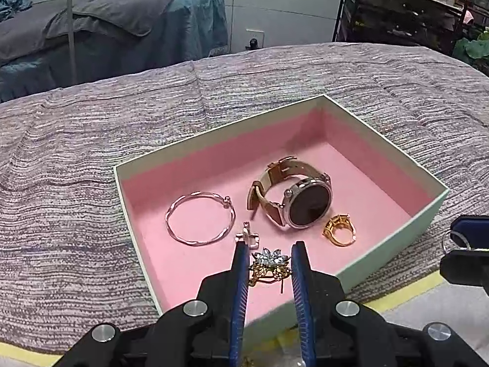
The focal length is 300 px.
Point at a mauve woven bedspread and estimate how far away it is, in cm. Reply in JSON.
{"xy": [32, 181], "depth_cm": 23.4}
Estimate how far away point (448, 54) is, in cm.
81.0
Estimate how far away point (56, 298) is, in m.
0.160
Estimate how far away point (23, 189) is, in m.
0.228
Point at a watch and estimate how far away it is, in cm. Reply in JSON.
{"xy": [308, 199], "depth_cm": 21.2}
